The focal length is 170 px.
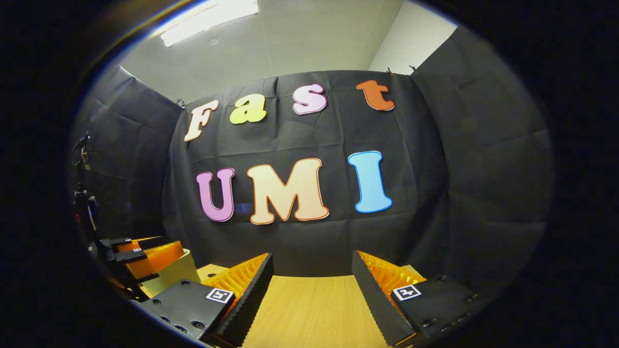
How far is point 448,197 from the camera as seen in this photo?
61.9cm

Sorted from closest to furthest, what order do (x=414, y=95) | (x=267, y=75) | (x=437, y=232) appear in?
(x=437, y=232)
(x=414, y=95)
(x=267, y=75)

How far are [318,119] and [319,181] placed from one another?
15.17 inches

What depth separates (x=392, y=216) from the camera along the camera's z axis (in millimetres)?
660

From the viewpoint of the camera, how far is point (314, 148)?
79.3cm

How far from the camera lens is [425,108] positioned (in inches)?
28.91

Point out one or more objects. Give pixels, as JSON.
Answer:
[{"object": "bin", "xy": [177, 274]}]

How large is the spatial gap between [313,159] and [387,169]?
369 mm

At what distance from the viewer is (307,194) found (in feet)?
2.430

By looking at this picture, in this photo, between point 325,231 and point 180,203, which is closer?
point 325,231

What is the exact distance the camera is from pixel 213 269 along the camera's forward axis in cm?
65.7

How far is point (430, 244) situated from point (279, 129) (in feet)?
3.617

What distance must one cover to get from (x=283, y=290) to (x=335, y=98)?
1.179 m

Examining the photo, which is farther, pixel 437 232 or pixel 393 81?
pixel 393 81

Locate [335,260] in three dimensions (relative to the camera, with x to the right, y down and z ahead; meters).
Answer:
(0.123, 0.466, 0.660)

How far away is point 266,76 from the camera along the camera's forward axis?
2.085 meters

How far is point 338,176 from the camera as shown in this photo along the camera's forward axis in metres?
0.744

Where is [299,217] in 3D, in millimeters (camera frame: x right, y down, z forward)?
(-45, 227, 722)
